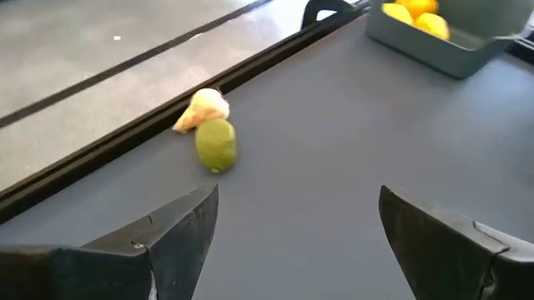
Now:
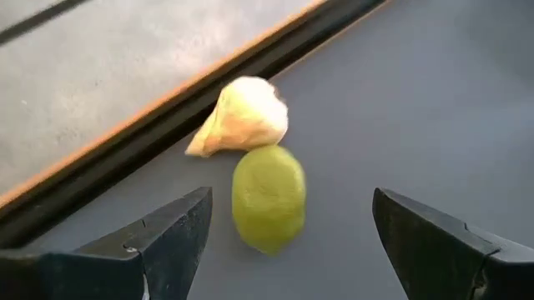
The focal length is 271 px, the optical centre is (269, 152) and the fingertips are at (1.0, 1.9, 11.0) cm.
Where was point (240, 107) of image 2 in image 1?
[202, 100]
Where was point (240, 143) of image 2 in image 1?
[202, 119]
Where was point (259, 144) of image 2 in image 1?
[212, 120]
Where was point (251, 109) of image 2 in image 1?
[208, 101]
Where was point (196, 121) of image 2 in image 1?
[179, 113]
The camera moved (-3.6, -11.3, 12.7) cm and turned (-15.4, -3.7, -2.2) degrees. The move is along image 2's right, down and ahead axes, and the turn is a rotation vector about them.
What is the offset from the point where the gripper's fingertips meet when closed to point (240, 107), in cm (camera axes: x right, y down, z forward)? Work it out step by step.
Same point in image 1: (202, 100)
Lens distortion: small
Without the rotation = (202, 100) rotated by (15.4, 3.7, 2.2) degrees = (219, 17)
Disparity in y = 17 - 107 = -90 px
Pixels from centre = 17 - 152 = -135 px
Depth = (focal length * move down - pixels from centre * move ahead) / disparity = (271 * (-11.3) - (-135) * 12.7) / (-90) = (-3062.3 - (-1714.5)) / (-90) = -1347.8 / (-90) = 15.0 cm
Right of the camera = (x - centre x) * depth / focal length = (240 - 269) * 15.0 / 271 = -1.6 cm
Down from the camera = (y - centre y) * depth / focal length = (107 - 152) * 15.0 / 271 = -2.5 cm
From the fingertips = (right, down, depth) - fingertips = (-1.6, -2.5, 15.0) - (1.0, 1.9, 11.0) = (-2.6, -4.4, 4.0) cm
Would closing now pinch that exact spot? no
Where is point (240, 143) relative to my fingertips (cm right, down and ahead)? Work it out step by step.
Same point in image 1: (202, 119)
Lens distortion: small
Without the rotation = (202, 119) rotated by (15.4, 3.7, 2.2) degrees = (219, 39)
Disparity in y = 39 - 143 = -104 px
Pixels from centre = 39 - 152 = -113 px
Depth = (focal length * move down - pixels from centre * move ahead) / disparity = (271 * (-11.3) - (-113) * 12.7) / (-104) = (-3062.3 - (-1435.1)) / (-104) = -1627.2 / (-104) = 15.6 cm
Right of the camera = (x - centre x) * depth / focal length = (240 - 269) * 15.6 / 271 = -1.7 cm
Down from the camera = (y - centre y) * depth / focal length = (143 - 152) * 15.6 / 271 = -0.5 cm
From the fingertips = (right, down, depth) - fingertips = (-1.7, -0.5, 15.6) - (1.0, 1.9, 11.0) = (-2.7, -2.4, 4.6) cm
Would closing now pinch that exact spot? no
